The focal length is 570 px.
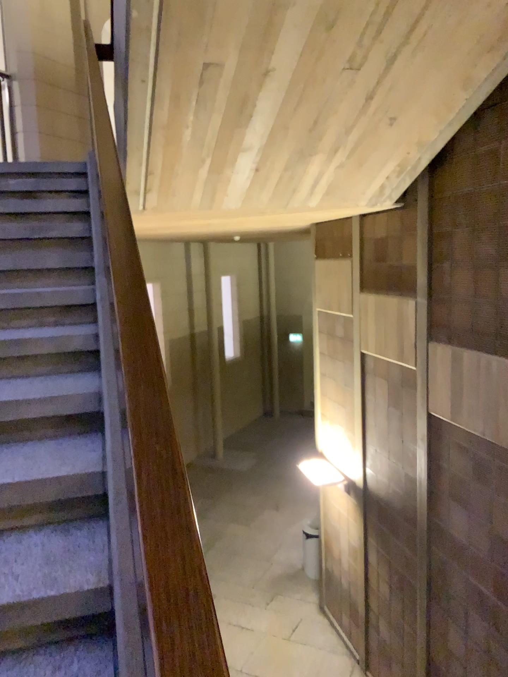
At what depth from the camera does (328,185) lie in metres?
4.38

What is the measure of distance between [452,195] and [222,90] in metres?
1.92

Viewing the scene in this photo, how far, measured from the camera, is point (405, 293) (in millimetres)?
4797

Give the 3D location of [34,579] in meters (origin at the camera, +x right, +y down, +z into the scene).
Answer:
(-0.51, 0.58, 1.33)

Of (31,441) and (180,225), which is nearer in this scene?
(31,441)

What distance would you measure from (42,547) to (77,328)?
975mm

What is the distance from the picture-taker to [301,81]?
10.3ft

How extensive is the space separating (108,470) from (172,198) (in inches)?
123

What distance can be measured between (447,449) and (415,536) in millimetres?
1046

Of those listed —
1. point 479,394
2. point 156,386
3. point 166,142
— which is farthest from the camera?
point 479,394

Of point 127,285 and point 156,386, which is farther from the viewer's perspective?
point 127,285

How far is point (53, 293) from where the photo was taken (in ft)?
8.20

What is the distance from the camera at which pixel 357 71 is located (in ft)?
10.2

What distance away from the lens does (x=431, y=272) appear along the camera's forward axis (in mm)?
4438

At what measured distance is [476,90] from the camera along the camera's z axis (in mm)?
3436

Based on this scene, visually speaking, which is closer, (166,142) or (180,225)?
(166,142)

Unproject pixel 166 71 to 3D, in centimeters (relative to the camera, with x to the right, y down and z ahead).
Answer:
(-44, -133, 291)

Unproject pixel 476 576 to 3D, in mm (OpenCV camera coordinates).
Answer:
(1621, 1782, 4121)

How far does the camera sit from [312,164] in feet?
13.1

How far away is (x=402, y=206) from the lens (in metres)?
4.71

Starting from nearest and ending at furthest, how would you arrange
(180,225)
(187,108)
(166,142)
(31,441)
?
(31,441) < (187,108) < (166,142) < (180,225)

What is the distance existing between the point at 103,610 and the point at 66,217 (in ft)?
7.39

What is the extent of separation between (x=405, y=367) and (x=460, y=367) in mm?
807
